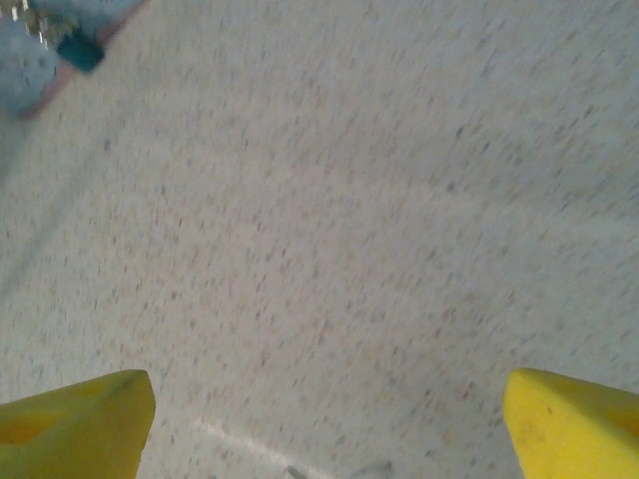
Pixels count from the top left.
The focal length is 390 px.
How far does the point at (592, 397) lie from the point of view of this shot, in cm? roughly 7 centimeters
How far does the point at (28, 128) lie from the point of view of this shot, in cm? roughly 33 centimeters
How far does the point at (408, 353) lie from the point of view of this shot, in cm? roughly 20 centimeters
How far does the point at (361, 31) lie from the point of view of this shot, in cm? roughly 24 centimeters
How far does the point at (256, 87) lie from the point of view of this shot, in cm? roughly 26 centimeters
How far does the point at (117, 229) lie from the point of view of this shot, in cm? roughly 28 centimeters
